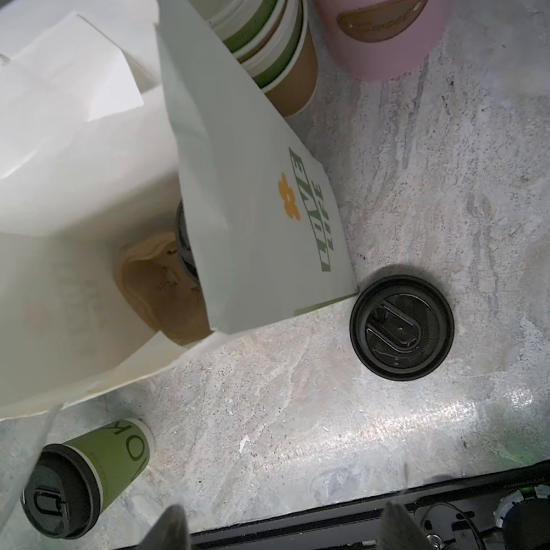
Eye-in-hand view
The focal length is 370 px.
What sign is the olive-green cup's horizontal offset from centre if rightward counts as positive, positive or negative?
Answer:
negative
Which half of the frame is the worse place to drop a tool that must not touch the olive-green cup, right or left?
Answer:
left
